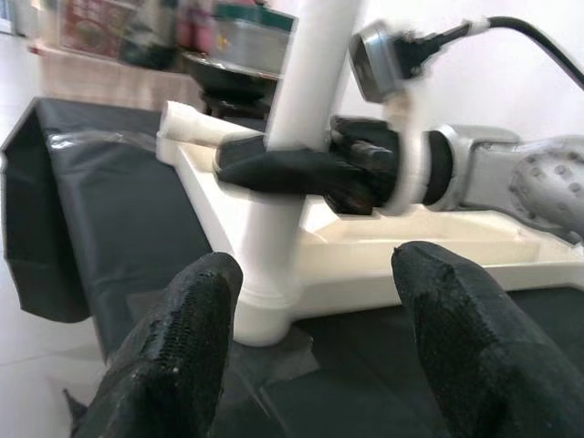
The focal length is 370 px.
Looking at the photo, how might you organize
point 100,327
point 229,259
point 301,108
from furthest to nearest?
point 100,327 → point 301,108 → point 229,259

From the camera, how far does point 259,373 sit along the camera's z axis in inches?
9.17

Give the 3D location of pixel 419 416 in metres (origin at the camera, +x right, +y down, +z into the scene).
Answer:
(0.077, 0.125, 0.232)

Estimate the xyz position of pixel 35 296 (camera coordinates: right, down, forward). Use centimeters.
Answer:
(-56.8, 17.1, 80.4)

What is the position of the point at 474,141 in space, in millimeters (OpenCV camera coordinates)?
(112, -48, 234)

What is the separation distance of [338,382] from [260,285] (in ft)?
0.27

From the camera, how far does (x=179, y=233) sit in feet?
1.19

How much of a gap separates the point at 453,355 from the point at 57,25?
4.856ft

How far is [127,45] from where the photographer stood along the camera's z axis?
49.45 inches

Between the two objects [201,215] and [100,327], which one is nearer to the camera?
[100,327]

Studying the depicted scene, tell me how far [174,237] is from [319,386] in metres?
0.20

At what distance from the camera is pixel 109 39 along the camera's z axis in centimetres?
122.8

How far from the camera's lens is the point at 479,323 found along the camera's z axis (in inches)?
2.51

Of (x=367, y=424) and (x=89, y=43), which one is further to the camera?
(x=89, y=43)

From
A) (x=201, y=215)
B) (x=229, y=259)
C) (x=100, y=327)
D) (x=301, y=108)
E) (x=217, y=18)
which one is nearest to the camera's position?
(x=229, y=259)

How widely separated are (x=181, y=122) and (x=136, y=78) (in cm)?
98.3

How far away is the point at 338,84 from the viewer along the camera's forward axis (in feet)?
0.65

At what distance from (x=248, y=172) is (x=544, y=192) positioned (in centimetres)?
17.1

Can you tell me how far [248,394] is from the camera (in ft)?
0.71

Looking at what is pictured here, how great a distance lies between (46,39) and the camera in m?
1.18

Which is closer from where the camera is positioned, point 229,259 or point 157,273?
point 229,259

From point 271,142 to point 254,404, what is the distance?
5.89 inches

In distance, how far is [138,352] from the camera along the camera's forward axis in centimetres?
6.1
